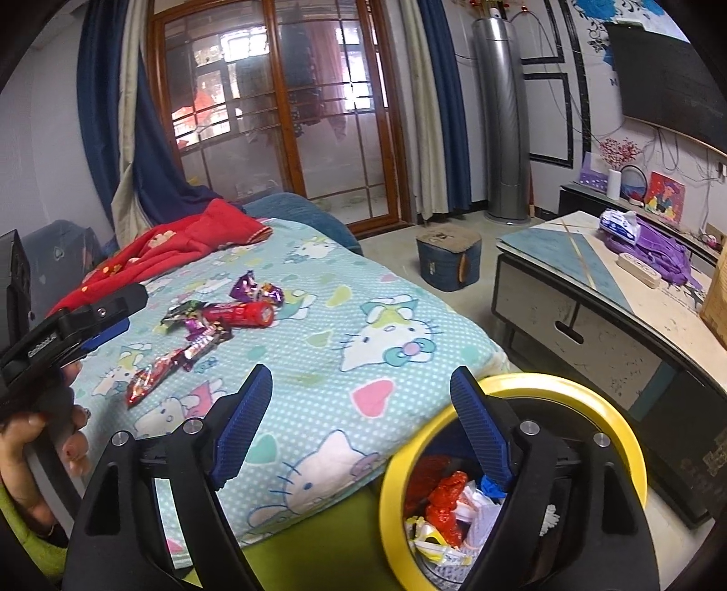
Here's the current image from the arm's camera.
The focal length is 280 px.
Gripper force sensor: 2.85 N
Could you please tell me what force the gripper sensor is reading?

2.85 N

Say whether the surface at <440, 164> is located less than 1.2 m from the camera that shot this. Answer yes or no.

no

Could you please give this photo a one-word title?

Bedroom

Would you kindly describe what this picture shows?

A gripper is held over a room with a patterned cartoon-cat sheet, some shiny wrapped items, a yellow-rimmed bin, a table and a wall-mounted screen.

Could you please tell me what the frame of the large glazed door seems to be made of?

Brown wood

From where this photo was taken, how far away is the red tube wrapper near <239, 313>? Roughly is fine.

about 0.3 m

